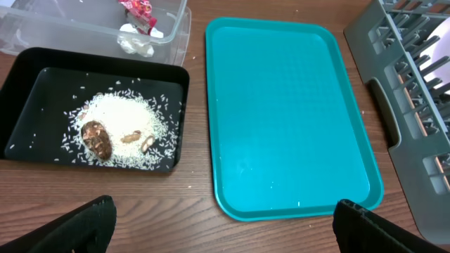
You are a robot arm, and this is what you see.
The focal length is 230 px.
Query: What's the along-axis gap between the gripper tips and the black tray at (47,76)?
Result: 0.315 meters forward.
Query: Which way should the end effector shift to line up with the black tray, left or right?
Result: That's left.
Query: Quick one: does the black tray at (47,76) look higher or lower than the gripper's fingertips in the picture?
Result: In the picture, the black tray at (47,76) appears higher than the gripper's fingertips.
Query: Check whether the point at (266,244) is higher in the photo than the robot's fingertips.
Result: No.
